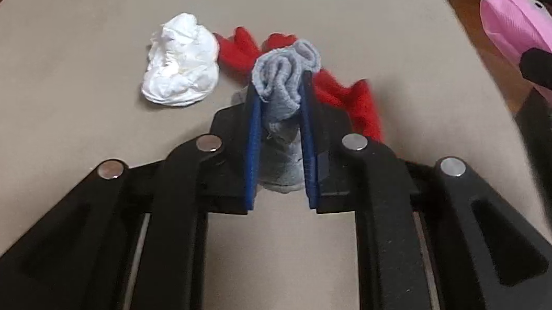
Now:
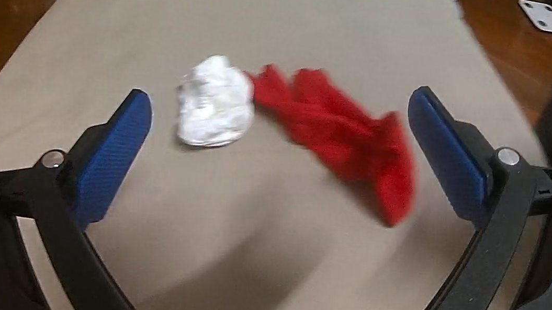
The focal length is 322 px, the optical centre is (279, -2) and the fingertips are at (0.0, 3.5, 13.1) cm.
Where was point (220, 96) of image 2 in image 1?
[185, 55]
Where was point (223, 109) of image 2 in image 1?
[187, 67]
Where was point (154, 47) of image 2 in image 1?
[128, 7]
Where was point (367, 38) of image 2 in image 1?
[346, 9]
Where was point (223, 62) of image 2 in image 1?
[190, 21]
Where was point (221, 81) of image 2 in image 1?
[187, 39]
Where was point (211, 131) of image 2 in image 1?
[173, 89]
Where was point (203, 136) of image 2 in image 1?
[166, 94]
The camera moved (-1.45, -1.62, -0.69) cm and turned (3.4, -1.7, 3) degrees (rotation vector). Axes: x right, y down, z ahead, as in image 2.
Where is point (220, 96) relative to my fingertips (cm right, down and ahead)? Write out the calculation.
Match in image 1: (185, 55)
Lens distortion: small
Corrected for the turn = (185, 55) rotated by (-3.4, 1.7, -3) degrees = (198, 79)
Parallax in x = 198 - 220 = -22 px
Pixels from centre = 198 - 279 = -81 px
Depth = (focal length * move right - pixels from centre * move ahead) / parallax = (322 * (-1.45) - (-81) * (-0.69)) / (-22) = (-466.9 - 55.89) / (-22) = -522.79 / (-22) = 23.8 cm
Right of the camera ~ -4.6 cm
Down from the camera ~ 7.6 cm
Offset = (right, down, depth) - fingertips = (-4.6, 7.6, 23.8) - (0.0, 3.5, 13.1) = (-4.6, 4.1, 10.7) cm
Between the fingers? no
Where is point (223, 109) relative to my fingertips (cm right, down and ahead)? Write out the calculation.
Match in image 1: (187, 67)
Lens distortion: small
Corrected for the turn = (187, 67) rotated by (-3.4, 1.7, -3) degrees = (200, 91)
Parallax in x = 200 - 223 = -23 px
Pixels from centre = 200 - 279 = -79 px
Depth = (focal length * move right - pixels from centre * move ahead) / parallax = (322 * (-1.45) - (-79) * (-0.69)) / (-23) = (-466.9 - 54.51) / (-23) = -521.41 / (-23) = 22.7 cm
Right of the camera ~ -4.2 cm
Down from the camera ~ 8.3 cm
Offset = (right, down, depth) - fingertips = (-4.2, 8.3, 22.7) - (0.0, 3.5, 13.1) = (-4.2, 4.8, 9.6) cm
Between the fingers? no
